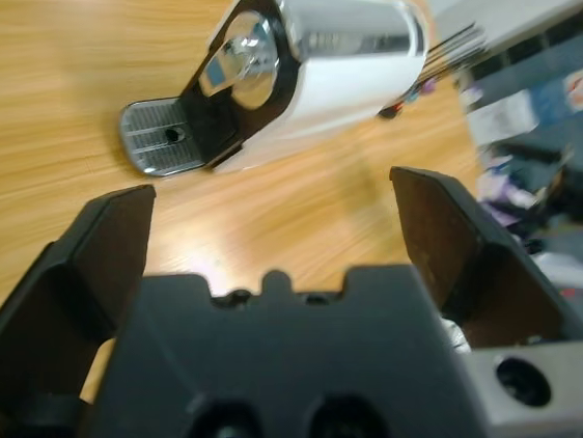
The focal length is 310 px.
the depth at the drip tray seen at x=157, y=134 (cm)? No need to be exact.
Looks like 33 cm.
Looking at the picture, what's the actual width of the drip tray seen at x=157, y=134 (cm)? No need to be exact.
8 cm wide.
